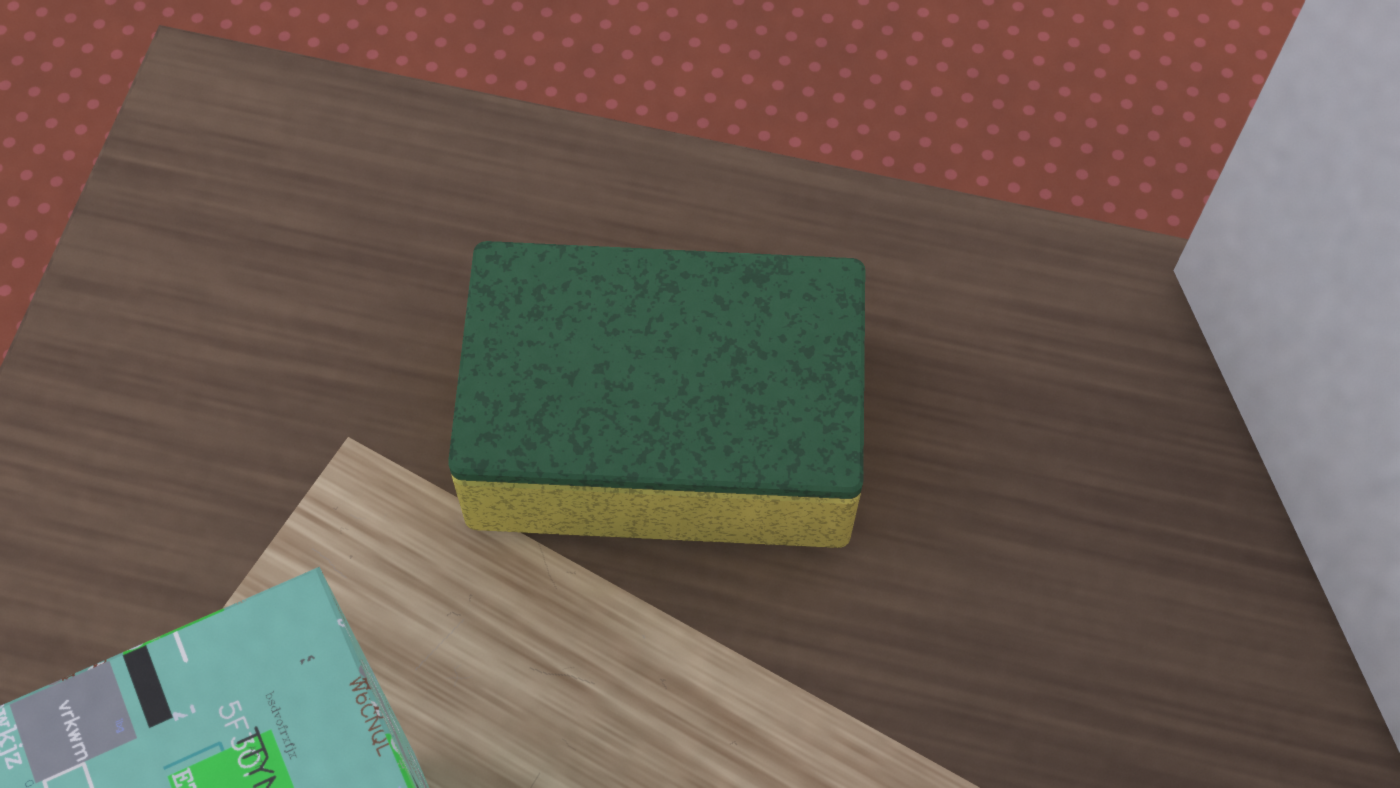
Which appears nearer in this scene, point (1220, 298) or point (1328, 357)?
point (1328, 357)

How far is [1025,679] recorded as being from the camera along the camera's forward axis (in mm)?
449

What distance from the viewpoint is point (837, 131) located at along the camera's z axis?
5.372 feet

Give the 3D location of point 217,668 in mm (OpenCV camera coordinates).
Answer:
(-84, 48, 313)

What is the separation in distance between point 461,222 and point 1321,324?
230mm

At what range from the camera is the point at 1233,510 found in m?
0.470

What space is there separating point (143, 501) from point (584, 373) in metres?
0.124

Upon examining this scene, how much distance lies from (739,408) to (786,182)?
3.93 inches

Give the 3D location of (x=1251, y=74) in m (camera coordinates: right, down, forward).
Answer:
(0.510, -0.296, 1.670)

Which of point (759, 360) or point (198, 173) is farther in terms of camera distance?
point (198, 173)

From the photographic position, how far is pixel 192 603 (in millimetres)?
456

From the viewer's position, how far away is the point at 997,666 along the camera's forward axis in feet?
1.478

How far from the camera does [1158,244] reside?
50.5cm

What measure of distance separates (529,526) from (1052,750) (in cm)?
14.1

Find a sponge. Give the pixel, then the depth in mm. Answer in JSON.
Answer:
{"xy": [661, 394], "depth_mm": 439}

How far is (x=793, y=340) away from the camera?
0.445 meters

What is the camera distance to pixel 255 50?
53.1 centimetres

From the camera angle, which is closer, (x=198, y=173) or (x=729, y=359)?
(x=729, y=359)
